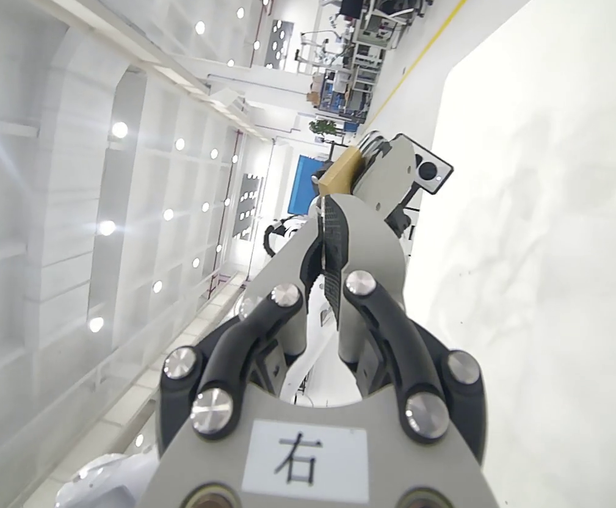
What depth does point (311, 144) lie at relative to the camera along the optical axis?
6403 mm

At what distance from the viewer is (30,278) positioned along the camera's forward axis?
3174mm

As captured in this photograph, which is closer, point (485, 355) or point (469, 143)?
point (485, 355)

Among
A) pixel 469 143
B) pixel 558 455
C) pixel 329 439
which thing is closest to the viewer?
pixel 329 439

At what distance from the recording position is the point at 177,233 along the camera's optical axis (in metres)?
5.73

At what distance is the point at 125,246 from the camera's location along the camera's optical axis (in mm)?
4396

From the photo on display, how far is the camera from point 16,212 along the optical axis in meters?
2.83

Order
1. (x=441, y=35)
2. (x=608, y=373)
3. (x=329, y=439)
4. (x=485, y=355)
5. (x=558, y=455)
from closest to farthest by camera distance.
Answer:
(x=329, y=439), (x=608, y=373), (x=558, y=455), (x=485, y=355), (x=441, y=35)

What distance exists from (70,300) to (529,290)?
4.73 meters

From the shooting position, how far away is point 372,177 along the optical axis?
0.567ft

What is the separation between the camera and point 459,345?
0.38m

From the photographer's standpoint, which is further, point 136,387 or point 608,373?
point 136,387

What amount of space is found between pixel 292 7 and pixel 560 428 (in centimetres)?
795.6

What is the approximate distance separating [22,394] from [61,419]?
0.78m

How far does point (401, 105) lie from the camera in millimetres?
3820

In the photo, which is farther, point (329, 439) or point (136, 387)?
point (136, 387)

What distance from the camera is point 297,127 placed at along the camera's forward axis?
251.19 inches

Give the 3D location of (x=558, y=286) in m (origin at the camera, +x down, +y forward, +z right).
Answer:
(0.027, 0.237, 0.209)

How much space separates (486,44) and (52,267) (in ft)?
14.61

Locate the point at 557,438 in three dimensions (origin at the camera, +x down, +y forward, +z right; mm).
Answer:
(140, 222, 189)

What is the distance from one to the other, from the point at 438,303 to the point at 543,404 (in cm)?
22.4

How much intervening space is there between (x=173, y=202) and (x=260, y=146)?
2518 millimetres

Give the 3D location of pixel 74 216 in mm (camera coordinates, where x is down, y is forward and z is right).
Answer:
(-448, 3443, -2867)
